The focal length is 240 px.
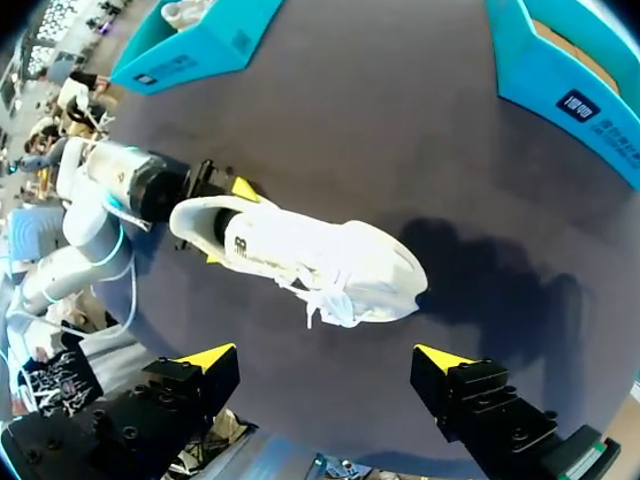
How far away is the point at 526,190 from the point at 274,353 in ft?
1.405

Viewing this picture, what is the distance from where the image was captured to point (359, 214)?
29.3cm

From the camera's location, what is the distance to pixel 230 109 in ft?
1.150

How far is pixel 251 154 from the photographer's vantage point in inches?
13.30

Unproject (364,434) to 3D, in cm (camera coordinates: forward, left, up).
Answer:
(29.2, -7.0, -31.1)

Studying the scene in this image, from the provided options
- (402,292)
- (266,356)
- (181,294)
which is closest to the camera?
(402,292)

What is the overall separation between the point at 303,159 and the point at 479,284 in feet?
0.915

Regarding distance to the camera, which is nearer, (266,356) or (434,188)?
(434,188)

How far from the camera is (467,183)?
251mm

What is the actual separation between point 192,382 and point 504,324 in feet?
1.111

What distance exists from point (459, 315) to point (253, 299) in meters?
0.287

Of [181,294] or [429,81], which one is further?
[181,294]

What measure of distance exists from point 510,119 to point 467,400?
34.8 centimetres

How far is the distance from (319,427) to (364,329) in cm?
20.6

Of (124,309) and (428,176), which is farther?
(124,309)

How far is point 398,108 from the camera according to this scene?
10.73 inches

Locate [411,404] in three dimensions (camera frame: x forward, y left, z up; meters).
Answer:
(0.272, -0.132, -0.235)

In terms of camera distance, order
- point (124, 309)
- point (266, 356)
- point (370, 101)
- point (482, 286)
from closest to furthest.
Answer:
1. point (482, 286)
2. point (370, 101)
3. point (266, 356)
4. point (124, 309)

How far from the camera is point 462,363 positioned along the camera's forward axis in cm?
7.7

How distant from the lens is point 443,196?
261 mm

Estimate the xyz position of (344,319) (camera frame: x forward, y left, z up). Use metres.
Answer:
(0.232, -0.025, -0.079)

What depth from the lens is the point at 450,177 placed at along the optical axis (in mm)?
258

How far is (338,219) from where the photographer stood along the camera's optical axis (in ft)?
0.987
